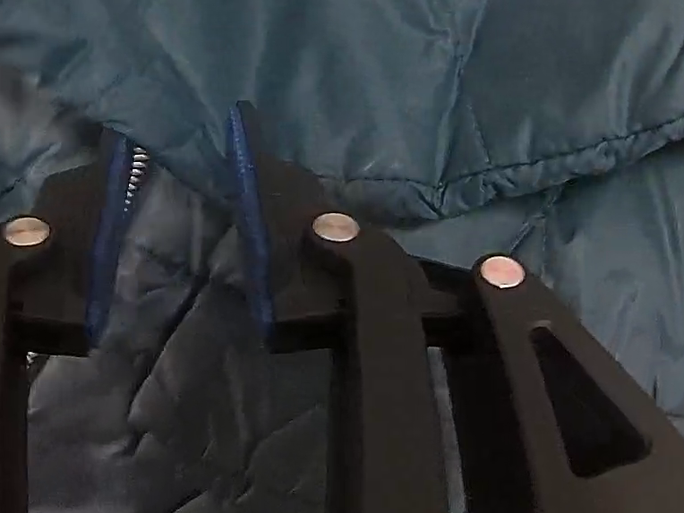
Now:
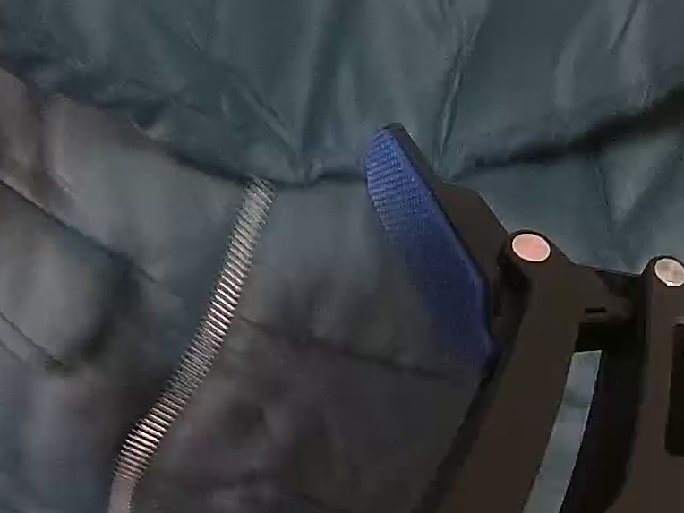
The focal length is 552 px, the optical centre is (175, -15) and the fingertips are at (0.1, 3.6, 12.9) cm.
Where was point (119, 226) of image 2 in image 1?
[15, 144]
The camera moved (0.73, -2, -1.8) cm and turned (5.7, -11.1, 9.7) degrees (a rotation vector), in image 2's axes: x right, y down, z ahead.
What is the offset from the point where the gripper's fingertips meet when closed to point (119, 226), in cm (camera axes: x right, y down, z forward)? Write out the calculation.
In image 1: (15, 144)
Lens distortion: too large to triangulate
Estimated depth ~ 18.7 cm
Right of the camera ~ -2.1 cm
Down from the camera ~ 8.8 cm
From the fingertips = (right, down, depth) - fingertips = (-2.1, 8.8, 18.7) - (0.1, 3.6, 12.9) = (-2.2, 5.2, 5.8) cm
Between the fingers? no
